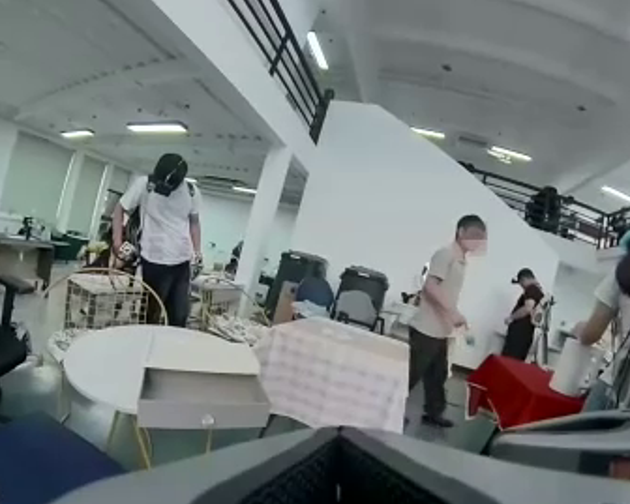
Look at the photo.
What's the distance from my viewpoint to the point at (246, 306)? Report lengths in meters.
3.64 m

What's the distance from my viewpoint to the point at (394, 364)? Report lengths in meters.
1.10 m

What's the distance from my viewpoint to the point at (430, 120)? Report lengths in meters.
7.14 m

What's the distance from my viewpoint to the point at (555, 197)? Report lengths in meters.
4.78 m

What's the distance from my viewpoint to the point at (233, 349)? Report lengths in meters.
0.66 m

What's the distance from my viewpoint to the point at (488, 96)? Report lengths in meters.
5.44 m

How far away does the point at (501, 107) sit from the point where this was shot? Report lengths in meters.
5.59 m

